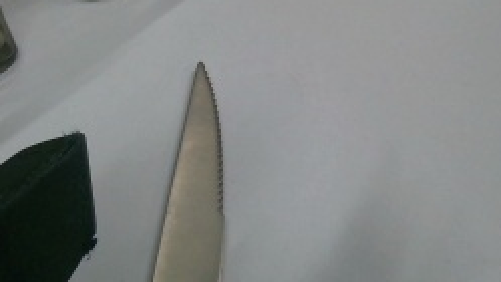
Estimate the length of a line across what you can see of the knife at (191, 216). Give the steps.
Actual span: about 2.0 cm
Opposite edges: (164, 211), (224, 223)
Span in the image = sqrt((224 - 164)^2 + (223 - 211)^2) = 61 px
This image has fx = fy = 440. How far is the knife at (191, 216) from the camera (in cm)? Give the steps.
Distance = focal length * actual span / span in the image = 440 * 2.0 / 61 = 14.4 cm
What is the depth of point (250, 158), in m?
0.17
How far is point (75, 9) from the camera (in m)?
0.21
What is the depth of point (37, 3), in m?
0.21
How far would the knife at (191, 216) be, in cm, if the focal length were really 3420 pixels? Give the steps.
Distance = focal length * actual span / span in the image = 3420 * 2.0 / 61 = 112.1 cm
